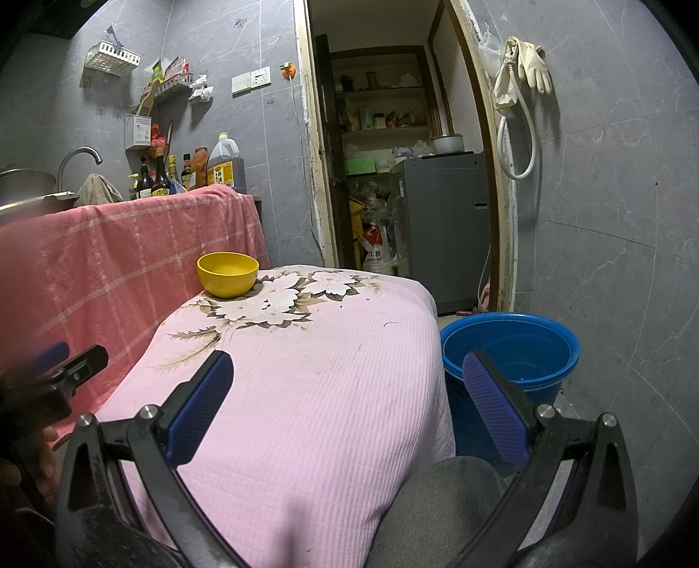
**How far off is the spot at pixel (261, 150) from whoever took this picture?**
35.7 in

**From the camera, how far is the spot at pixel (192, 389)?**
3.0 in

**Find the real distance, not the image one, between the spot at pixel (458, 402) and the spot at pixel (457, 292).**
43.8 in

